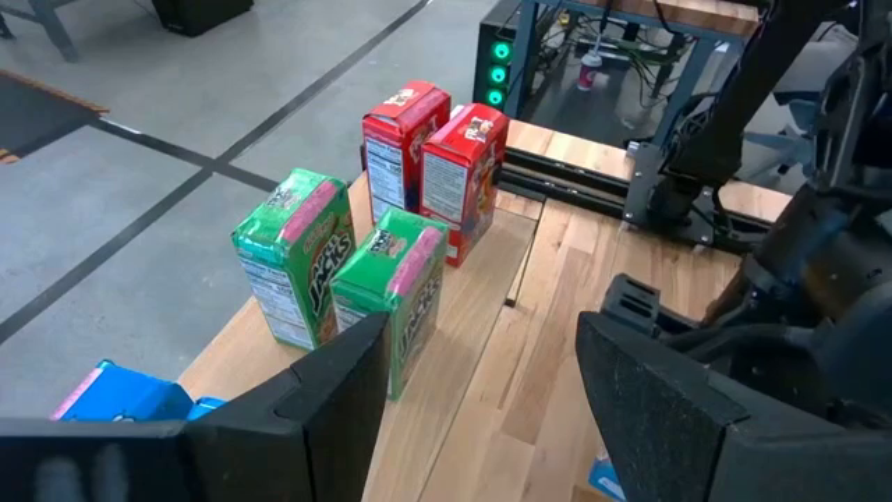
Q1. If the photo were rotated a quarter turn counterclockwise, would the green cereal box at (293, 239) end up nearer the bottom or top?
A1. bottom

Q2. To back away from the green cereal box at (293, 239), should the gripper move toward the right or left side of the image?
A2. right

